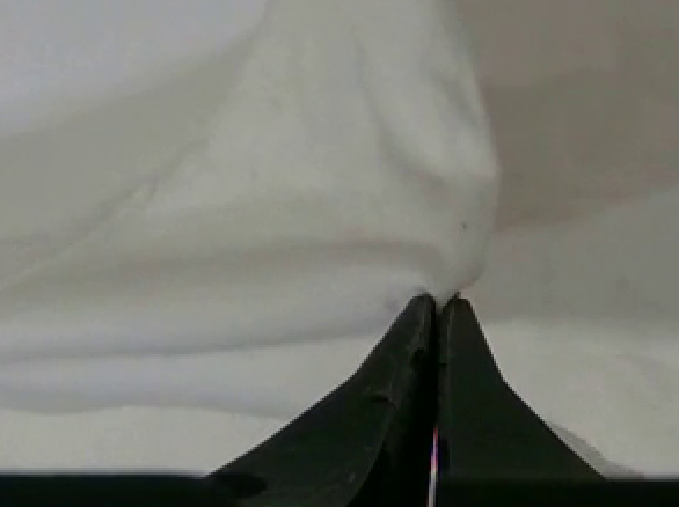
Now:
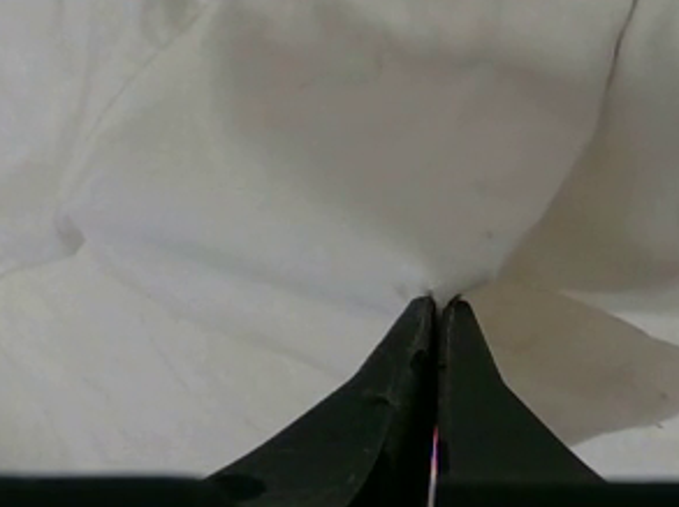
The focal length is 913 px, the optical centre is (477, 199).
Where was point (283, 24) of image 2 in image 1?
hidden
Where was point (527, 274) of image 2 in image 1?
out of view
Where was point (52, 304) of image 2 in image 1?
out of view
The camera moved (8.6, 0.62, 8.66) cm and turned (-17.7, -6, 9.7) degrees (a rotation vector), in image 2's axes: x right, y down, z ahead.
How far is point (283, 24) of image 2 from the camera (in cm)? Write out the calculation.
Match in image 1: hidden, so can't triangulate
Depth ≈ 21.4 cm
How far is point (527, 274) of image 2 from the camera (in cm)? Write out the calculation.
Match in image 1: out of view, so can't triangulate
Depth ≈ 21.7 cm
